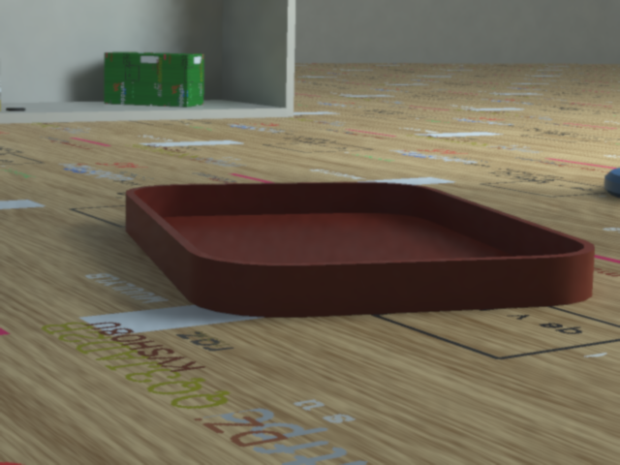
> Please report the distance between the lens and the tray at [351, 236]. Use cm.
80.3 cm.
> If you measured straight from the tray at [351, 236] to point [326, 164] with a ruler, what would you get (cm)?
44.6 cm.
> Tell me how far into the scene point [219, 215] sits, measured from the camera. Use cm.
87.9 cm.
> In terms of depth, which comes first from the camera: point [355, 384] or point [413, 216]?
Point [355, 384].
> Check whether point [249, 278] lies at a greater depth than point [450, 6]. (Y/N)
N.
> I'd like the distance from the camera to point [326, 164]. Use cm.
124.4 cm.
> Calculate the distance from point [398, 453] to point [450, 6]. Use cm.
441.2 cm.
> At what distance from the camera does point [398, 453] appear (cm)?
40.8 cm.
